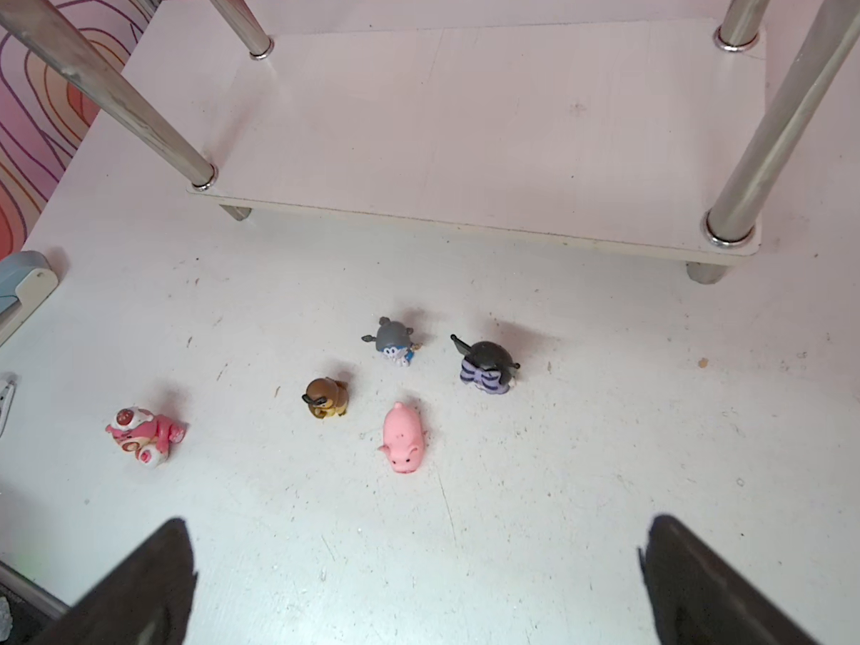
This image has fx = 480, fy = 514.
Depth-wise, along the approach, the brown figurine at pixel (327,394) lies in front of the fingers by 0.250 metres.
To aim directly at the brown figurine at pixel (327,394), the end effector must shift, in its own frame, down.
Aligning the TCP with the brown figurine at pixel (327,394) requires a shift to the left.
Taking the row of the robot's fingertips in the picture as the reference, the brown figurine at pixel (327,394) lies above it.
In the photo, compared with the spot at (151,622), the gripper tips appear higher.
